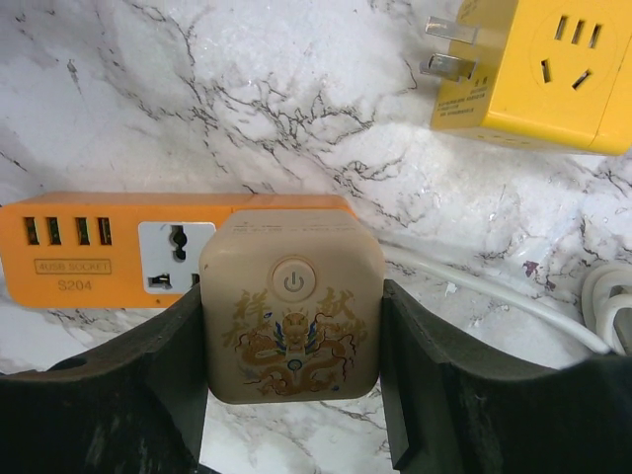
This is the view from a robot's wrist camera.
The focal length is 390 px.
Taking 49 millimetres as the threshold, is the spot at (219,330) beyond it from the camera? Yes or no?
yes

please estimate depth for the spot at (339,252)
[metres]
about 0.113 metres

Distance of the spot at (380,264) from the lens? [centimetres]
about 11.7 centimetres

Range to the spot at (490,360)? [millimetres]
about 73 millimetres

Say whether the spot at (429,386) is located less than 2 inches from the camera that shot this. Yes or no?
no

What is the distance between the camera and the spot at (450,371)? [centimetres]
about 7.3 centimetres

